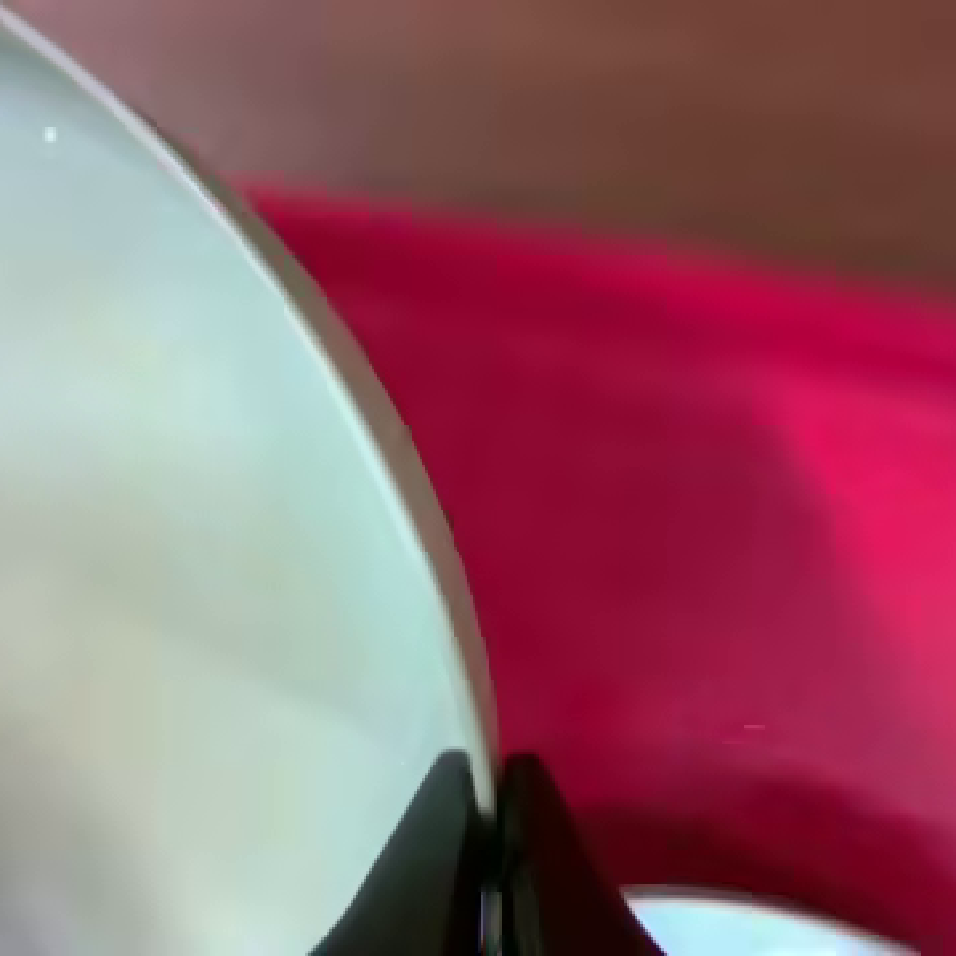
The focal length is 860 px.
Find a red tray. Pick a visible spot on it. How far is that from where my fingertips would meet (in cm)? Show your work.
Where the fingertips would meet: pixel (486, 791), depth ≈ 9.5 cm
Red tray: pixel (906, 553), depth ≈ 16.8 cm
Forward = object depth - fingertip depth = 16.8 - 9.5 = 7.3 cm
Right of the fingertips ≈ 8.2 cm
Down from the fingertips ≈ -1.9 cm
Straight-line distance = sqrt(forward^2 + right^2 + down^2) = sqrt(7.3^2 + 8.2^2 + (-1.9)^2) = 11.1 cm
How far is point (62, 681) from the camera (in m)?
0.116
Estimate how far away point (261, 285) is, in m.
0.090
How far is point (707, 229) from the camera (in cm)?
16.9
